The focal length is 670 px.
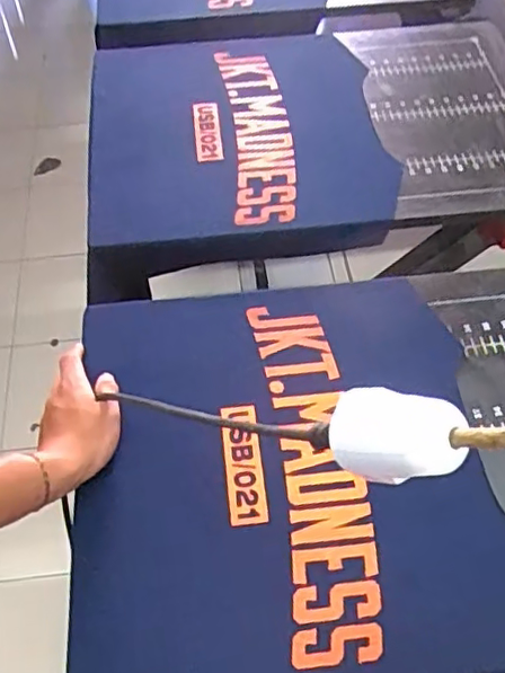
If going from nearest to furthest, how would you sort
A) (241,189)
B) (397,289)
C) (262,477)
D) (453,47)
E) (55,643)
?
(262,477) → (397,289) → (241,189) → (453,47) → (55,643)

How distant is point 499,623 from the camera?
1.755 ft

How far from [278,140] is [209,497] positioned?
50.3cm

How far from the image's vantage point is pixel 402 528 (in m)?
0.582

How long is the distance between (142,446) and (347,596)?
0.769 ft

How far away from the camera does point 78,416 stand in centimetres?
60.6

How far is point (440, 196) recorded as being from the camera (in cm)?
82.7

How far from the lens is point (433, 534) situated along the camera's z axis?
0.580 meters

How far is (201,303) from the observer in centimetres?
73.1

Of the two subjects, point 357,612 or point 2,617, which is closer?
point 357,612

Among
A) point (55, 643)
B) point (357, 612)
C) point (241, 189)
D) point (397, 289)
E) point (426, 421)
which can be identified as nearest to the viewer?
point (426, 421)

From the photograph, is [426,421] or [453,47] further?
[453,47]

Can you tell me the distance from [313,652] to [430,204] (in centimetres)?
52.5

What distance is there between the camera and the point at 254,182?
2.777 ft

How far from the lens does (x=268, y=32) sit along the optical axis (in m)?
1.051

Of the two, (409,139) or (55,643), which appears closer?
(409,139)

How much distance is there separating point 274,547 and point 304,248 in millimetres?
384

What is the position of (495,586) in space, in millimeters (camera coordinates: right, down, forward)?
(201, 207, 553)

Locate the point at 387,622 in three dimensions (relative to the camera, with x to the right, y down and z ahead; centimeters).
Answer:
(10.7, 22.9, 53.2)

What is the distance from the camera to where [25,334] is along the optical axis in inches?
73.35

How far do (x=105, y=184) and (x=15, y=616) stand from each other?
105.0 cm

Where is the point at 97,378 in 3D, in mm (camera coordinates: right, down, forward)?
(-154, 42, 665)

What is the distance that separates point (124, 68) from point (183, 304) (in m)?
0.491
